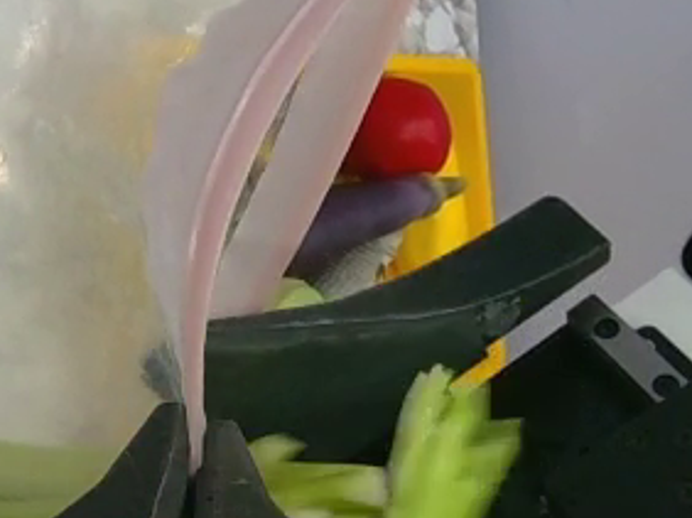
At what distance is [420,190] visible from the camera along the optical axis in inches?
26.42

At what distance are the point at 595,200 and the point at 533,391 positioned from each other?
67.4 cm

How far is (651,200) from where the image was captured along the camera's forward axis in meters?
0.87

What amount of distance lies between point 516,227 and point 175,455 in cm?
13.6

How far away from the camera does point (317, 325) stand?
0.615 feet

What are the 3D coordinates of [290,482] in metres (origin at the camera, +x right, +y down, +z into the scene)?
(-0.012, 0.049, 0.209)

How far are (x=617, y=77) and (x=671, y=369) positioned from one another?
0.69 meters

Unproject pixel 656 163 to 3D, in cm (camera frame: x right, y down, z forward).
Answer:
(26.2, -8.0, 86.2)

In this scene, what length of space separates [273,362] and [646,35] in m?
0.76

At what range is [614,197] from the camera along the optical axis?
88.2 cm

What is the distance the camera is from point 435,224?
2.412 feet

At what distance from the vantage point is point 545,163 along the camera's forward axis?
0.92 meters

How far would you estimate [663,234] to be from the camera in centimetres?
86.2

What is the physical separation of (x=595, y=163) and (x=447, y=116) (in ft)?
0.79

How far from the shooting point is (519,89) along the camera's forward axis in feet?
3.04

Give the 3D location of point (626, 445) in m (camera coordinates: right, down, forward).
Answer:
(0.061, 0.041, 0.218)

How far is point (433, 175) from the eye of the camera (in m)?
0.69
